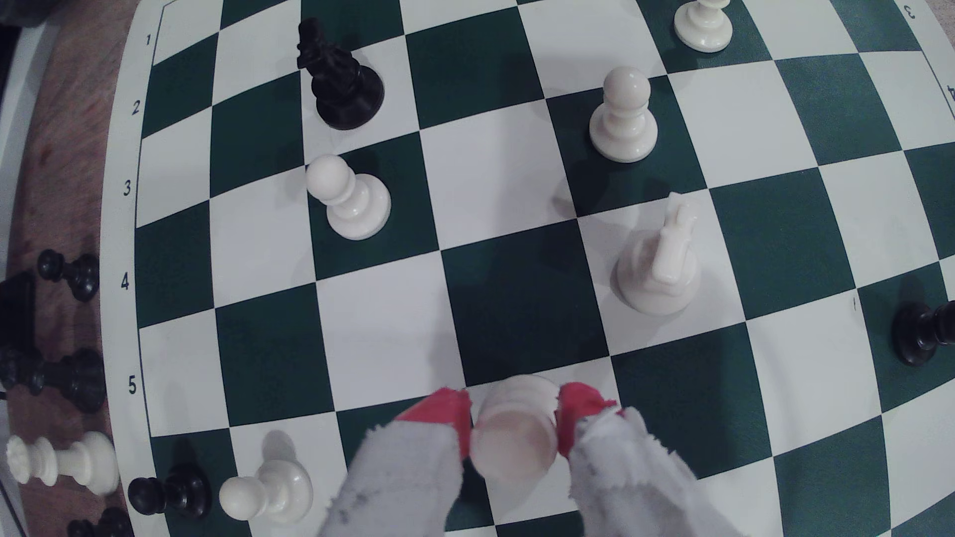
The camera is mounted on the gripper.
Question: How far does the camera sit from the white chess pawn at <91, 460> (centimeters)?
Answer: ~16.0 centimetres

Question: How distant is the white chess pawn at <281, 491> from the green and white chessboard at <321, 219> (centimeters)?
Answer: ~8.1 centimetres

